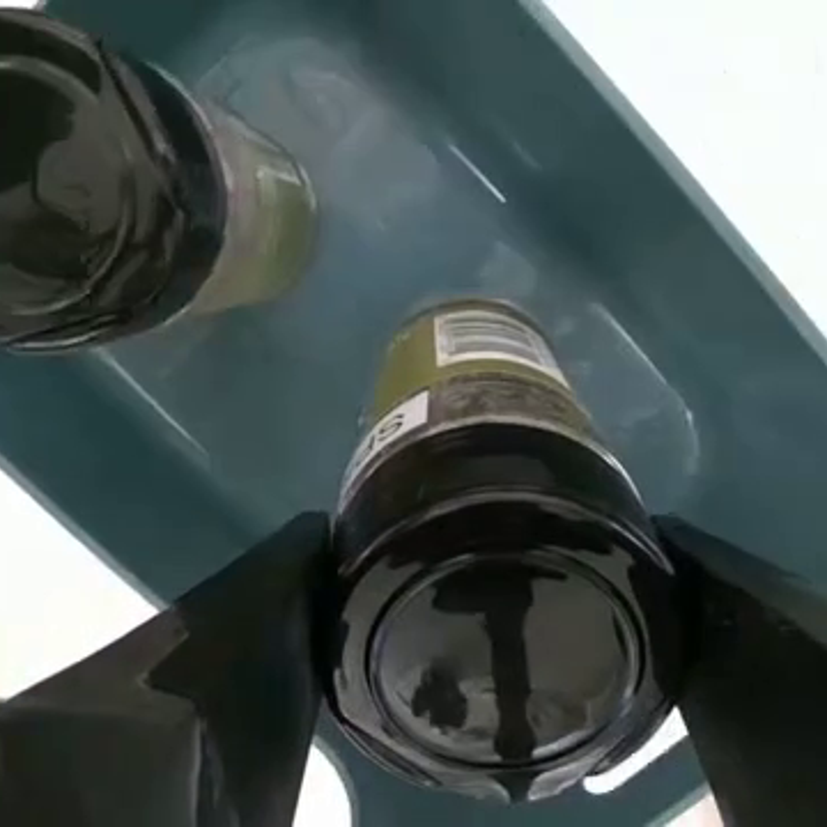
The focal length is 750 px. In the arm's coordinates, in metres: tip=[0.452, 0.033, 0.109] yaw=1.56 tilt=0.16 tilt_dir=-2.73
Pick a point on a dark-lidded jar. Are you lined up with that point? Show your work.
Dark-lidded jar: pixel (501, 607)
Spot straight below the gripper: (494, 545)
Gap right in the picture ≈ 0.001 m
Gap up in the picture ≈ 0.003 m
Picture right, in the arm's axes = (cos(yaw), sin(yaw)) = (cos(1.56), sin(1.56)) = (0.011, 1.000)
Picture up, in the arm's axes = (-sin(yaw), cos(yaw)) = (-1.000, 0.011)
Move = gap right × picture right + gap up × picture up = 0.001 × (0.011, 1.000) + 0.003 × (-1.000, 0.011) = (-0.003, 0.001) m
Goal = tip + move = (0.452, 0.033) + (-0.003, 0.001) = (0.449, 0.034) m
Length of the move = √((-0.003)² + 0.001²) = 0.003 m
Lined up (within 0.02 m)? 0.003 < 0.02, so yes
